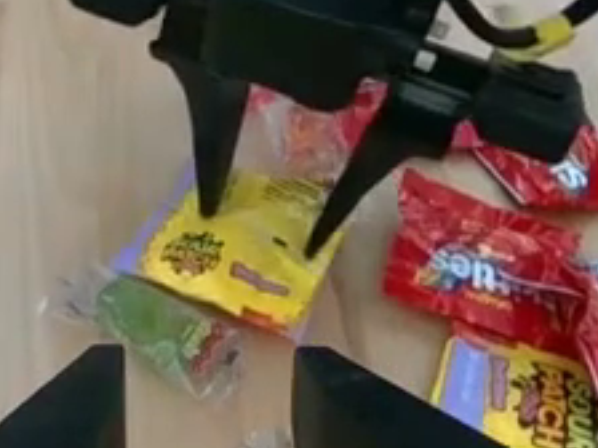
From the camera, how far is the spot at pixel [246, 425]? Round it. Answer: approximately 12 in
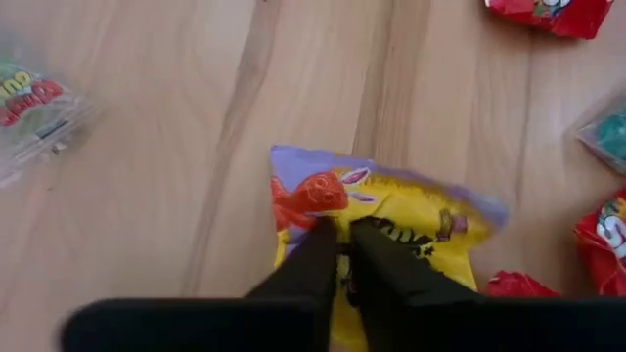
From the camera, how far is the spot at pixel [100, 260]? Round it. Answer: approximately 3 in
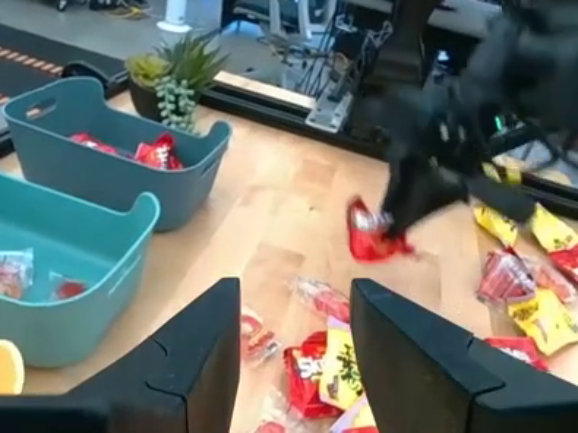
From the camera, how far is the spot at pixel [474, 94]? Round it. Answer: approximately 15 in
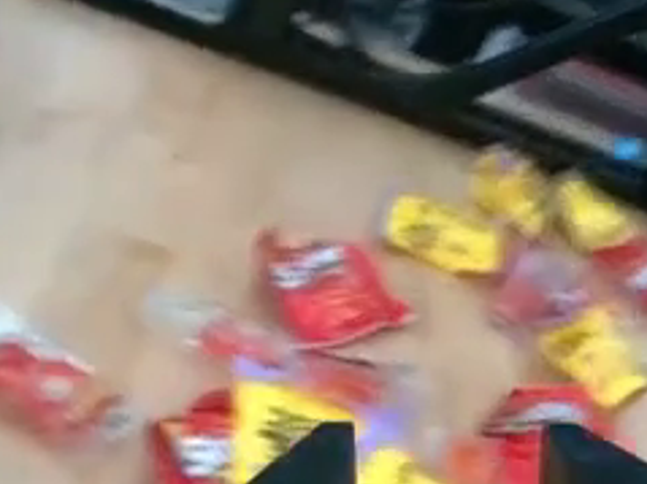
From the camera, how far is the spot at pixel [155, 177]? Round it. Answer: approximately 19 in
